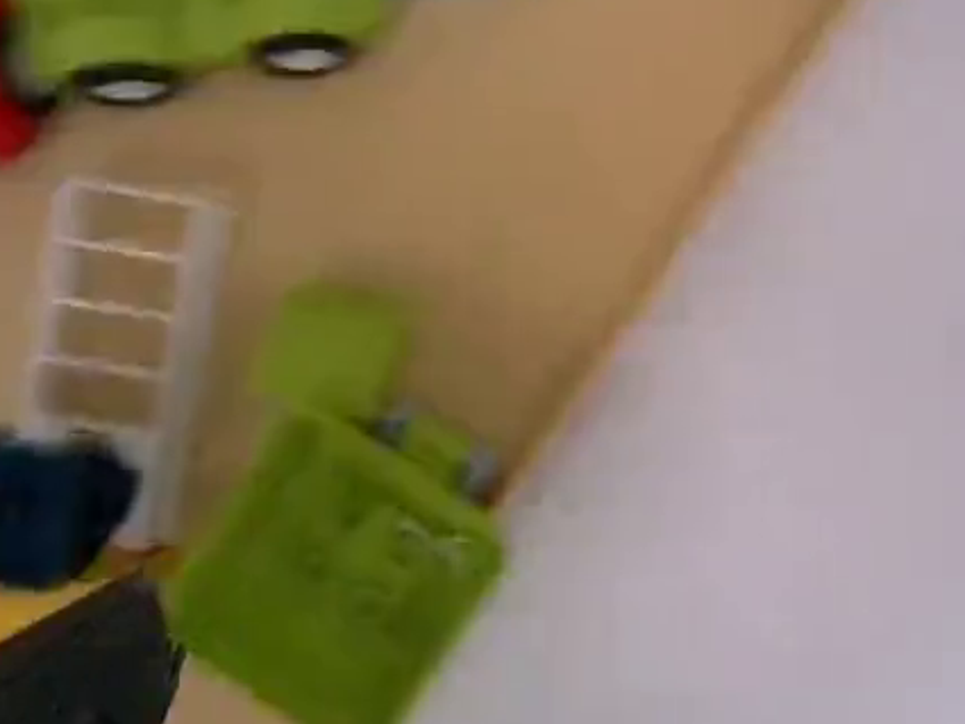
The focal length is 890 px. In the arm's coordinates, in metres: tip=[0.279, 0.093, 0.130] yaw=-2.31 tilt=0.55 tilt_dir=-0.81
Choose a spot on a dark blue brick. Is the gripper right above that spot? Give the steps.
Dark blue brick: at (12, 507)
Where the gripper would land: (578, 468)
Offset right in the picture: about -0.133 m
Offset up in the picture: about -0.003 m
Picture right, in the arm's axes = (cos(yaw), sin(yaw)) = (cos(-2.31), sin(-2.31)) = (-0.674, -0.739)
Picture up, in the arm's axes = (-sin(yaw), cos(yaw)) = (0.739, -0.674)
Move = offset right * picture right + offset up * picture up = -0.133 * (-0.674, -0.739) + (-0.003) * (0.739, -0.674) = (0.087, 0.100) m
Goal = tip + move = (0.279, 0.093) + (0.087, 0.100) = (0.366, 0.193) m
Length of the move = sqrt(0.087^2 + 0.100^2) = 0.133 m
Lined up (within 0.02 m)? 0.133 >= 0.02, so no
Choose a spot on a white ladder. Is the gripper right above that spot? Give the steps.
White ladder: at (130, 312)
Where the gripper would land: (578, 468)
Offset right in the picture: about -0.125 m
Offset up in the picture: about 0.045 m
Picture right, in the arm's axes = (cos(yaw), sin(yaw)) = (cos(-2.31), sin(-2.31)) = (-0.674, -0.739)
Picture up, in the arm's axes = (-sin(yaw), cos(yaw)) = (0.739, -0.674)
Move = offset right * picture right + offset up * picture up = -0.125 * (-0.674, -0.739) + 0.045 * (0.739, -0.674) = (0.118, 0.062) m
Goal = tip + move = (0.279, 0.093) + (0.118, 0.062) = (0.397, 0.155) m
Length of the move = sqrt(0.118^2 + 0.062^2) = 0.133 m
Lined up (within 0.02 m)? 0.133 >= 0.02, so no
